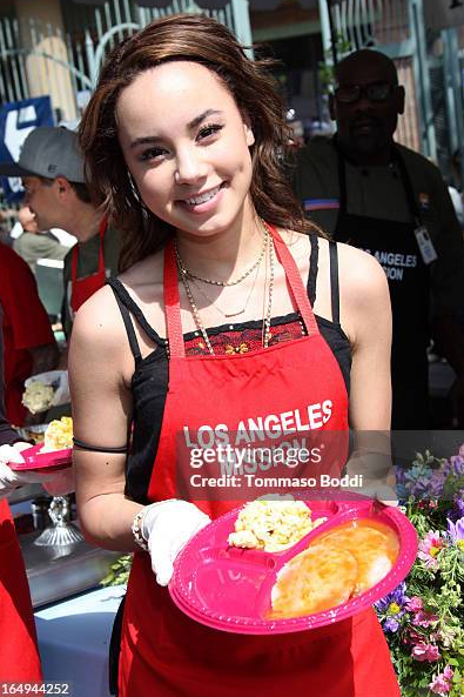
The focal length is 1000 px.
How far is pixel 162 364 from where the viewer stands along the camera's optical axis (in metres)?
1.50

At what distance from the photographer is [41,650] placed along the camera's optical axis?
2.42 meters

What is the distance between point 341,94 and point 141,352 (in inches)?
96.9

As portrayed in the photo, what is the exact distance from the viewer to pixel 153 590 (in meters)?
1.53

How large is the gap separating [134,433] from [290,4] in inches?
527

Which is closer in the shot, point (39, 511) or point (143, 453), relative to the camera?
point (143, 453)

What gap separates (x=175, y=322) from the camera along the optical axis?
5.05 feet

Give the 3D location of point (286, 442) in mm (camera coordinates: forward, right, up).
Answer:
(1480, 80, -140)

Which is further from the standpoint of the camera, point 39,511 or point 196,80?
point 39,511

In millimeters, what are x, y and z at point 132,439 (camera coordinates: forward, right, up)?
(1537, -154, -140)

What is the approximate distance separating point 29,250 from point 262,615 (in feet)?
19.5

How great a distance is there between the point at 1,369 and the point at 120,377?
779 mm

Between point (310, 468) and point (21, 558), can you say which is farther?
point (21, 558)

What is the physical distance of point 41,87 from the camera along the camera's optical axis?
36.4ft

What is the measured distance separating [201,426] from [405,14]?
11267 mm

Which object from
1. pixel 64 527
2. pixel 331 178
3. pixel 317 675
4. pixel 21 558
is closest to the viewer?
pixel 317 675

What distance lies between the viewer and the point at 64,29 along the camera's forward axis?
11738 mm

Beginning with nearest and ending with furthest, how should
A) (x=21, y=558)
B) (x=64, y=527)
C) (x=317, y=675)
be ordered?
(x=317, y=675) → (x=21, y=558) → (x=64, y=527)

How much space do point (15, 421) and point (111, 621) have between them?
127 cm

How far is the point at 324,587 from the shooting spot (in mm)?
1278

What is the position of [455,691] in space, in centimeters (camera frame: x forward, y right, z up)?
(201, 45, -69)

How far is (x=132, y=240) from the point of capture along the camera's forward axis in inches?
67.3

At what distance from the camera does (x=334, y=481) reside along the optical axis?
151 centimetres
